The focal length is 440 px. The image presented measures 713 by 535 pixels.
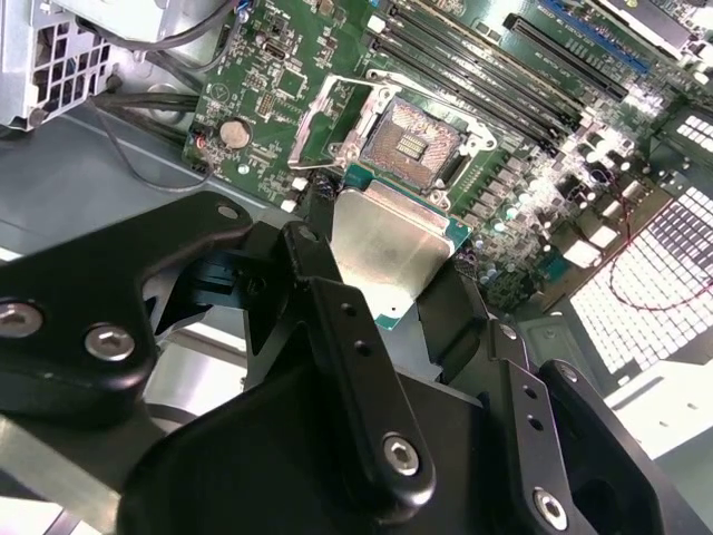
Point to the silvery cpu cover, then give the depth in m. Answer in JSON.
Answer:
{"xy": [325, 125], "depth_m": 0.305}

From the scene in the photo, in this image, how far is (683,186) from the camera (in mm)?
288

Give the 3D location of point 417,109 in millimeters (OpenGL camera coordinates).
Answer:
(42, 104, -294)

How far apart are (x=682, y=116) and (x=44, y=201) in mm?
390

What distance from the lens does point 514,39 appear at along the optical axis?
0.268 metres

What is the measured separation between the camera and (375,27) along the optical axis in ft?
0.848

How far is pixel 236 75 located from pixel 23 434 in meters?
0.275

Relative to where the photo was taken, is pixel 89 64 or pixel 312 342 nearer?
pixel 312 342

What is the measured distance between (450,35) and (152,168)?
21.4 cm

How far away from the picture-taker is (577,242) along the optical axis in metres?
0.321

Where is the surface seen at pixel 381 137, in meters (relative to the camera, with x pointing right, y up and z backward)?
(0.018, 0.088, -0.305)

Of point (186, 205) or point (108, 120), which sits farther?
point (108, 120)

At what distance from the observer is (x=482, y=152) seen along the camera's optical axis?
0.313 meters

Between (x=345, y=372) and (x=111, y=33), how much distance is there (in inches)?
8.40

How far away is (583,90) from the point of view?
28.4 cm

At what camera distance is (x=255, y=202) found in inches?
13.14

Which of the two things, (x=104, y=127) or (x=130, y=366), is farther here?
(x=104, y=127)

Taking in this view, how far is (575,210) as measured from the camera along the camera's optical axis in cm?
33.5
